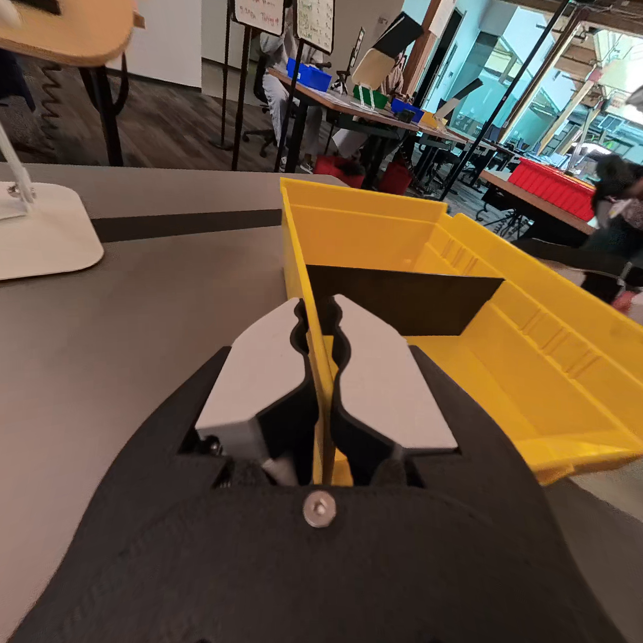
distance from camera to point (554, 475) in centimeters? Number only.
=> 14.3
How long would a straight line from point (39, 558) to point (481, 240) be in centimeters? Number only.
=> 39.7
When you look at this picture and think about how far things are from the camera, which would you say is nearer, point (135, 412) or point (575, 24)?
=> point (135, 412)
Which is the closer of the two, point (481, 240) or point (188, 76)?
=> point (481, 240)
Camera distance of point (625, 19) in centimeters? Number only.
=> 455.4
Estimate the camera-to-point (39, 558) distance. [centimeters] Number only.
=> 12.8
